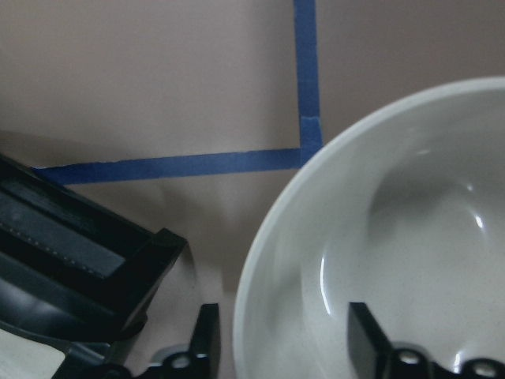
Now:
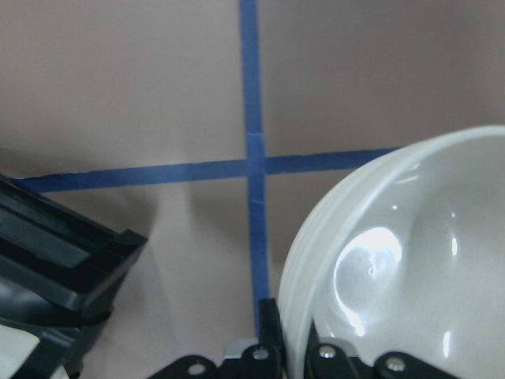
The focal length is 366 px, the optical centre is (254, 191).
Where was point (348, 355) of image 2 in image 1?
on the gripper
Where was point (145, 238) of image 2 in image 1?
[184, 239]
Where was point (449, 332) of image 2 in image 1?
out of view
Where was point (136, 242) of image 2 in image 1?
[175, 244]
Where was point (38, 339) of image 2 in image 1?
[63, 356]
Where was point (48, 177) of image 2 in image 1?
[74, 168]
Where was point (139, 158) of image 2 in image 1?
[177, 146]
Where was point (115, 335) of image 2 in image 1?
[147, 349]
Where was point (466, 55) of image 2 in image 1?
out of view
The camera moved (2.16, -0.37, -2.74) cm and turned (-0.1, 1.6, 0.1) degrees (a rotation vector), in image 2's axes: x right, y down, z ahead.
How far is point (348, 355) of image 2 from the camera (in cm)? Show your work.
Same point in image 1: it moves with the camera, so can't triangulate
Depth by eye ≈ 11.5 cm
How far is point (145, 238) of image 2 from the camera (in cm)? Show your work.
Same point in image 1: (184, 239)
Lens distortion: small
With the camera's turn undone = (184, 239) rotated by (0.1, -1.6, -0.1) degrees = (173, 239)
Shift in x = 173 − 145 = 28 px
Pixels from centre = 173 − 254 = -81 px
Depth = (focal length × move right − pixels from centre × move ahead) / shift = (366 × 2.16 − (-81) × (-2.74)) / 28 = (790.56 − 221.94) / 28 = 568.62 / 28 = 20.3 cm
